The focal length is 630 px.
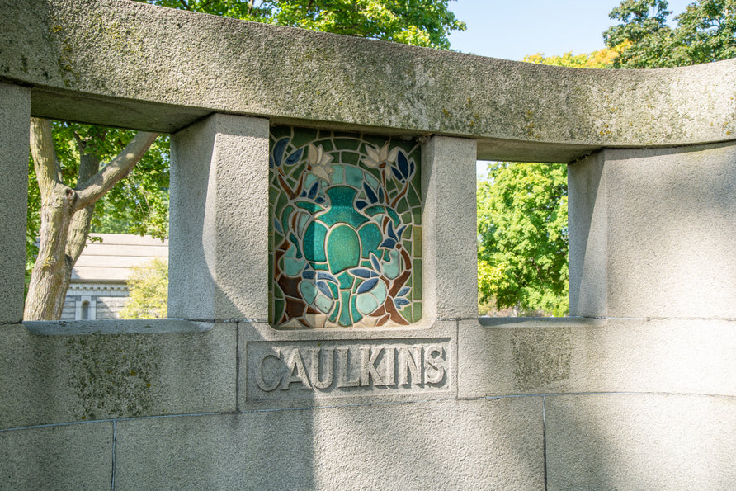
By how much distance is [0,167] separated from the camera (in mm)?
3249

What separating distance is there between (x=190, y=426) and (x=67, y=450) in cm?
64

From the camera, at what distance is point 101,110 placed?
3.78 m

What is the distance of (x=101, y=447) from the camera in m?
3.40

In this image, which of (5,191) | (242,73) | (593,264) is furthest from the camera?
(593,264)

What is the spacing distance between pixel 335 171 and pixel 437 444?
1.97m

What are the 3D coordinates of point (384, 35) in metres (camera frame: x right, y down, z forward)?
(0.40, -5.18, 15.48)

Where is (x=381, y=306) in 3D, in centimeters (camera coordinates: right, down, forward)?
(9, 42, 434)

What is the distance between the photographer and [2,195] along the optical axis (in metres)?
3.25

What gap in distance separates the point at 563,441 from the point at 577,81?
2.62 meters

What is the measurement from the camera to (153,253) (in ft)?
106

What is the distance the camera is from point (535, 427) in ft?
14.5

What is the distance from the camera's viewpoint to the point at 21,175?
10.9ft

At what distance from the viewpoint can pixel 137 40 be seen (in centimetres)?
358

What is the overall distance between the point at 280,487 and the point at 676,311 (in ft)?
10.1

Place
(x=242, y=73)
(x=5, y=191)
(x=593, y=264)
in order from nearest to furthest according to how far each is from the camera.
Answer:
(x=5, y=191)
(x=242, y=73)
(x=593, y=264)

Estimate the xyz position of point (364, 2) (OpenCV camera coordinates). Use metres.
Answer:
(-0.09, -5.67, 14.64)

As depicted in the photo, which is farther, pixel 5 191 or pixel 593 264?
pixel 593 264

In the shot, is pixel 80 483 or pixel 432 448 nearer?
pixel 80 483

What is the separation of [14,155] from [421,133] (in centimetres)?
249

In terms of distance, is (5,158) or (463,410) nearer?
(5,158)

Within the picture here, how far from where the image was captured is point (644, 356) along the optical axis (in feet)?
15.1

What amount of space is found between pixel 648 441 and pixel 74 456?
3793 mm
